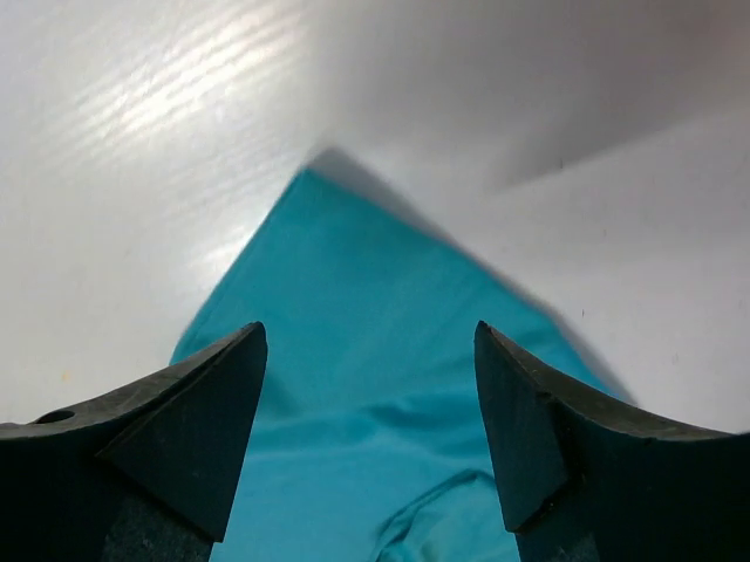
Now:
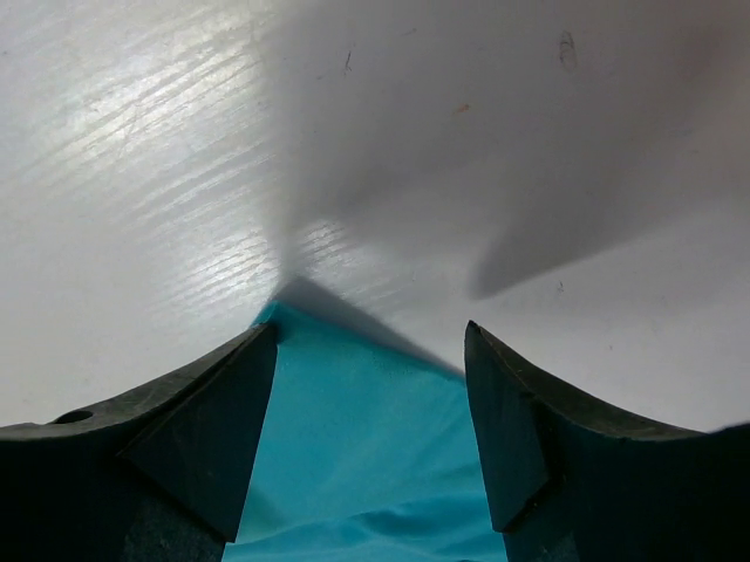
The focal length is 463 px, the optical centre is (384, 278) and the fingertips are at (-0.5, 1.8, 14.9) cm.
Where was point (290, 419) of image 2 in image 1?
[309, 296]
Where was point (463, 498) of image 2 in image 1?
[466, 395]
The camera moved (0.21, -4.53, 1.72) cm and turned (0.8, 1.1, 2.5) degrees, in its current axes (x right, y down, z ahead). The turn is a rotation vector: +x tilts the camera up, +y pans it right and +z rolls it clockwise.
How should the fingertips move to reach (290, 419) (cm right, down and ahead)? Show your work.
Match in image 1: (309, 296)
Lens distortion: small
Corrected for the turn = (309, 296) rotated by (-0.8, -1.1, -2.5) degrees = (301, 306)
Disparity in y = 306 - 419 = -113 px
Pixels from centre = 306 - 278 = 28 px
Depth = (focal length * move down - pixels from centre * move ahead) / disparity = (463 * (-4.53) - 28 * 1.72) / (-113) = (-2097.39 - 48.16) / (-113) = -2145.55 / (-113) = 19.0 cm
Right of the camera = (x - centre x) * depth / focal length = (290 - 384) * 19.0 / 463 = -3.9 cm
Down from the camera = (y - centre y) * depth / focal length = (419 - 278) * 19.0 / 463 = 5.8 cm
From the fingertips = (right, down, depth) - fingertips = (-3.9, 5.8, 19.0) - (-0.5, 1.8, 14.9) = (-3.4, 4.0, 4.1) cm
Between the fingers? no
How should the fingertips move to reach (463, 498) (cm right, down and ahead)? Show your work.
Match in image 1: (466, 395)
Lens distortion: small
Corrected for the turn = (466, 395) rotated by (-0.8, -1.1, -2.5) degrees = (462, 398)
Disparity in y = 398 - 498 = -100 px
Pixels from centre = 398 - 278 = 120 px
Depth = (focal length * move down - pixels from centre * move ahead) / disparity = (463 * (-4.53) - 120 * 1.72) / (-100) = (-2097.39 - 206.4) / (-100) = -2303.79 / (-100) = 23.0 cm
Right of the camera = (x - centre x) * depth / focal length = (463 - 384) * 23.0 / 463 = 3.9 cm
Down from the camera = (y - centre y) * depth / focal length = (498 - 278) * 23.0 / 463 = 10.9 cm
From the fingertips = (right, down, depth) - fingertips = (3.9, 10.9, 23.0) - (-0.5, 1.8, 14.9) = (4.4, 9.1, 8.1) cm
Between the fingers? no
